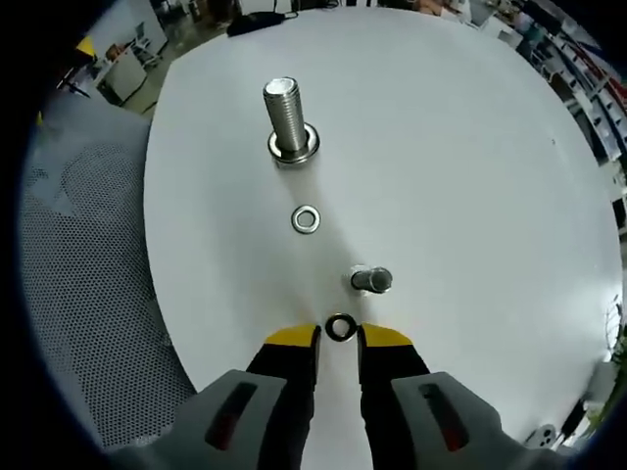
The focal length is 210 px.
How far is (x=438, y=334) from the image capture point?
124 millimetres

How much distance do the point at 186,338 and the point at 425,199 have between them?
222mm

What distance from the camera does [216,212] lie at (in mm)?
145

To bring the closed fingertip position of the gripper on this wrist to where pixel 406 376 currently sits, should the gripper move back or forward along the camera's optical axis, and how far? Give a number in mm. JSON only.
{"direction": "back", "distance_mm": 68}

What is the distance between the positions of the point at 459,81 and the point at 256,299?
36.1 cm

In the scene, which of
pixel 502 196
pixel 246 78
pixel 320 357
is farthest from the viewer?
pixel 246 78

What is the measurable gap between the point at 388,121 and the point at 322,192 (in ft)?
0.310

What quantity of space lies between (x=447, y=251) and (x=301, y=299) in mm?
112

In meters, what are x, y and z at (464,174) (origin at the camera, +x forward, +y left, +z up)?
(0.152, -0.125, 0.055)

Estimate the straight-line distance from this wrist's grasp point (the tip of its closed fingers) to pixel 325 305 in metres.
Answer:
0.016

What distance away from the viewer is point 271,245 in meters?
0.139

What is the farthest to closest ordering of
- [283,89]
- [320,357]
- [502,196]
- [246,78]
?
[246,78] → [502,196] → [320,357] → [283,89]

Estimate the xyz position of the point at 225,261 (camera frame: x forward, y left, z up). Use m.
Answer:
(0.137, 0.074, -0.019)

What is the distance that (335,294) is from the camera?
0.434 feet

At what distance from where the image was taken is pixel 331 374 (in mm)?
120

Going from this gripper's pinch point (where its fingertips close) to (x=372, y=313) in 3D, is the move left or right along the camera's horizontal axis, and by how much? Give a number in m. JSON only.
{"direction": "right", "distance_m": 0.019}

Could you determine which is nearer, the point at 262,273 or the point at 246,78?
the point at 262,273

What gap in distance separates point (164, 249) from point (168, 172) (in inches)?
3.07

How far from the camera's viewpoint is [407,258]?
137mm

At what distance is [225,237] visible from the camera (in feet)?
0.462

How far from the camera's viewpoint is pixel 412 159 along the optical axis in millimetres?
154

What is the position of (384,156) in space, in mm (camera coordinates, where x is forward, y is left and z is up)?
(154, -46, 64)

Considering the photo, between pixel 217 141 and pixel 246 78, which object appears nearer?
pixel 217 141

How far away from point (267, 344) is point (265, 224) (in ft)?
0.278

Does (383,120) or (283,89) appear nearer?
(283,89)

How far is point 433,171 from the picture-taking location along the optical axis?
0.498ft

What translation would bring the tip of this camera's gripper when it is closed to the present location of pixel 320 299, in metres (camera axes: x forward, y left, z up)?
(0.004, 0.015, 0.013)
